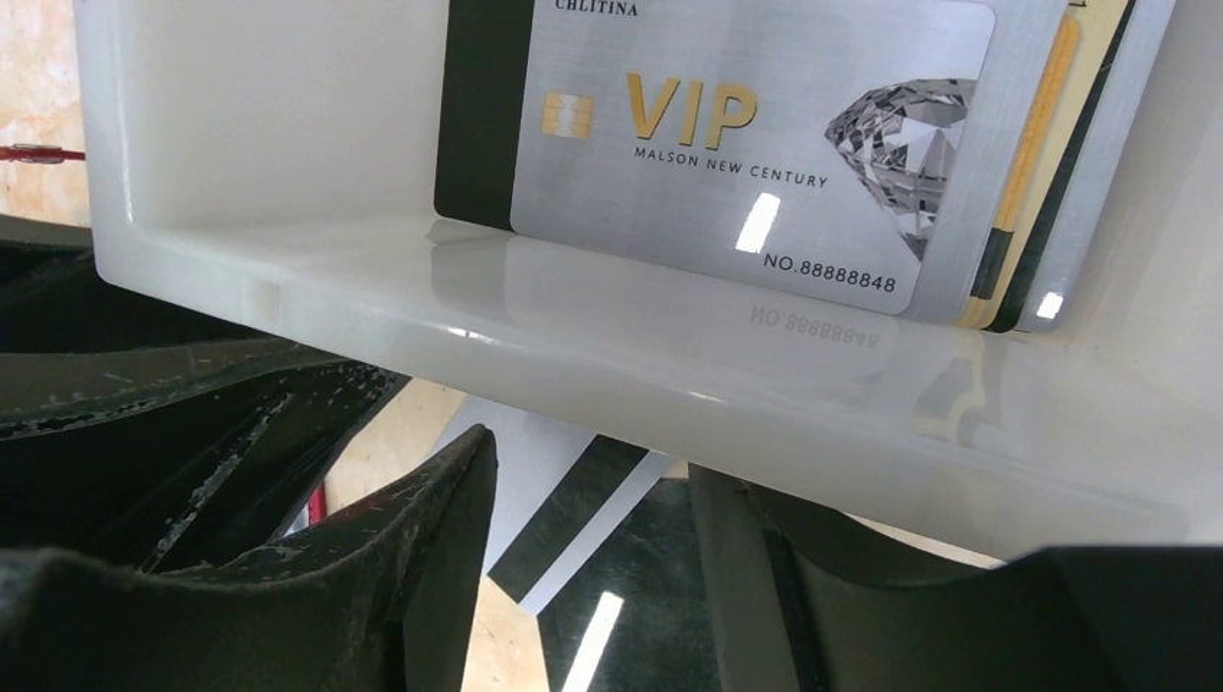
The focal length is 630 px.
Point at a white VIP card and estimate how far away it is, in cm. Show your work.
Location: (740, 136)
Edge pixels: (527, 70), (955, 163)
Size in pixels = √((955 - 527)² + (163 - 70)²) = 438 px
Physical size ≈ 9.4 cm
Depth = focal length · physical size / size in pixels = 630 · 9.4 / 438 = 13.5 cm
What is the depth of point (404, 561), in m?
0.082
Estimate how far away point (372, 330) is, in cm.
8.4
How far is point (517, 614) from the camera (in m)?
0.184
